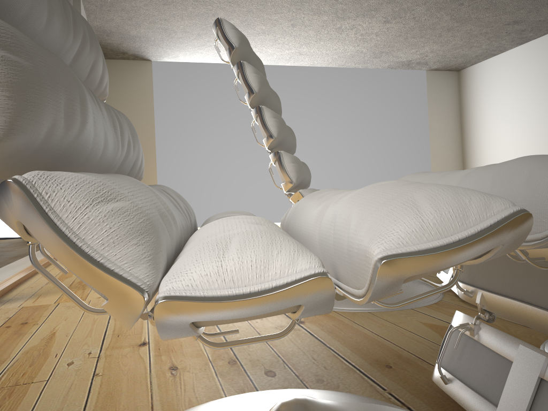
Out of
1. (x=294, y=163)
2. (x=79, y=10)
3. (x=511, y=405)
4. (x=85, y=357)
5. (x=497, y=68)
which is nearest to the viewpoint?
(x=511, y=405)

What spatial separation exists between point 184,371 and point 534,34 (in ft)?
23.3

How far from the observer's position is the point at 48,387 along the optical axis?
0.97 metres

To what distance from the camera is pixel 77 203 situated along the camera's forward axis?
32 cm

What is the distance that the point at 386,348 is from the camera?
1.12 meters

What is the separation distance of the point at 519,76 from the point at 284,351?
23.6 ft

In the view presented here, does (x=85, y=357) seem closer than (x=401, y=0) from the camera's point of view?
Yes

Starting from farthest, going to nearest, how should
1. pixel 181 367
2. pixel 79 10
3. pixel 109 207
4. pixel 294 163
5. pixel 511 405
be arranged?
pixel 79 10, pixel 294 163, pixel 181 367, pixel 511 405, pixel 109 207

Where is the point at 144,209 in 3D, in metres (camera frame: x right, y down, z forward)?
(-0.10, 0.01, 0.37)

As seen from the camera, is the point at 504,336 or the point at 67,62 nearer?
the point at 67,62

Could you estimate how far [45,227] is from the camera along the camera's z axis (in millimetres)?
305

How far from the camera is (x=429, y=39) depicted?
6.51m

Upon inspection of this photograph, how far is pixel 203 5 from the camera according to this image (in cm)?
503

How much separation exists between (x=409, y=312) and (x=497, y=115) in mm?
6955

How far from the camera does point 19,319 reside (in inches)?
63.1

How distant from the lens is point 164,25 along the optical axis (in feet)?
18.1

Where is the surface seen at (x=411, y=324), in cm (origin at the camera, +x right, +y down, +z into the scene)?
(38, 37, 131)

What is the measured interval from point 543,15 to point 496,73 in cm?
171

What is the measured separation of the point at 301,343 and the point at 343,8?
4.80 metres

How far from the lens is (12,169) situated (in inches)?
14.6

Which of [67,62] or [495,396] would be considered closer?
[67,62]

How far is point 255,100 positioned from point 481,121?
718cm

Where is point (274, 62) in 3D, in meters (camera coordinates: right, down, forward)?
(0.01, -1.96, 7.23)
